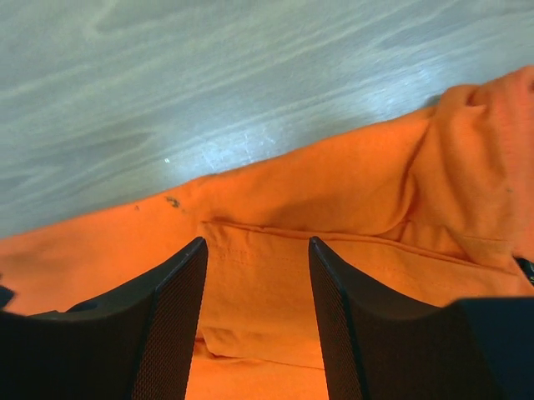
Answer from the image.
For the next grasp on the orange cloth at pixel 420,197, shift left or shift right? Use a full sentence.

The side of the gripper that the orange cloth at pixel 420,197 is on is the right.

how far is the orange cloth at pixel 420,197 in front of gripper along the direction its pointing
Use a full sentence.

To be level with the orange cloth at pixel 420,197, the gripper must still advance 2.1 centimetres.

